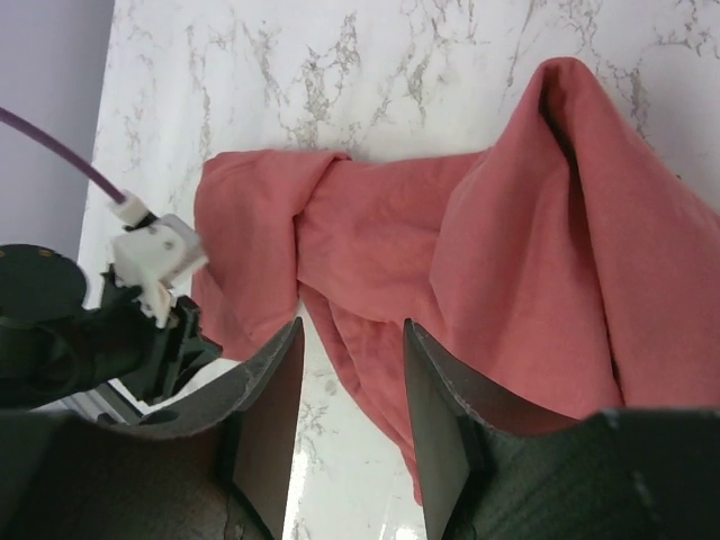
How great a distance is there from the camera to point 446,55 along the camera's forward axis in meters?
0.324

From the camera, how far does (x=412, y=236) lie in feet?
0.959

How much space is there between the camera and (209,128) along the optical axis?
1.584 ft

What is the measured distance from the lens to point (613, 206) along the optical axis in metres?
0.202

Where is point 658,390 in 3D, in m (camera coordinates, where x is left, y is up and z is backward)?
(-0.147, -0.059, -0.212)

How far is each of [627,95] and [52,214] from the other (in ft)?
2.503

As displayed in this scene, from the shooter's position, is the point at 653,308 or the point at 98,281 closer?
the point at 653,308

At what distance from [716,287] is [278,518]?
0.681 feet

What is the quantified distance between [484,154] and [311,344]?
0.218 m

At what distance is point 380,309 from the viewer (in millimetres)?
306

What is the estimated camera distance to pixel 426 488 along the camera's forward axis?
0.331 feet

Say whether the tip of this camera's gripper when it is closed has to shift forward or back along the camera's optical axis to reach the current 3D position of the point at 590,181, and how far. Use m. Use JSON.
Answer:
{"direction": "forward", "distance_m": 0.055}

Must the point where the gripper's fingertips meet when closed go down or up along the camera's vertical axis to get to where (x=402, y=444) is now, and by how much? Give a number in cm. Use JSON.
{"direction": "down", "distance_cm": 10.5}

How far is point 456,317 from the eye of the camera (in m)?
0.238

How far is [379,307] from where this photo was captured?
12.01 inches

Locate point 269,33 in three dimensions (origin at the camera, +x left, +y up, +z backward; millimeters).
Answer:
(87, 234, -430)

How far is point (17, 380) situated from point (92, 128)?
0.557 meters

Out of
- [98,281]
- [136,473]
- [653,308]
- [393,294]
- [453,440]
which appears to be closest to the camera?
[136,473]

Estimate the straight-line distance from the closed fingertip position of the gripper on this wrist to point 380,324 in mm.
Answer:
187

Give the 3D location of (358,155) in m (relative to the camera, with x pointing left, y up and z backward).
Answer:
(0.000, 0.096, -0.368)

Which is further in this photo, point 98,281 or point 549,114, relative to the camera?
point 98,281

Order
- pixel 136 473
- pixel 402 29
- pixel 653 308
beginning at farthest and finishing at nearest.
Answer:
1. pixel 402 29
2. pixel 653 308
3. pixel 136 473

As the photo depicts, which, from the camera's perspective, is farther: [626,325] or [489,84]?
[489,84]

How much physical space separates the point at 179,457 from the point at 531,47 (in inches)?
12.72

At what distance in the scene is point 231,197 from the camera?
376mm

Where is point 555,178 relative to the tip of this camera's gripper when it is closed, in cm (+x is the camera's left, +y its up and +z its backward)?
(-9.9, 6.7, -6.7)

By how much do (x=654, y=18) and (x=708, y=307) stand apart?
0.560ft
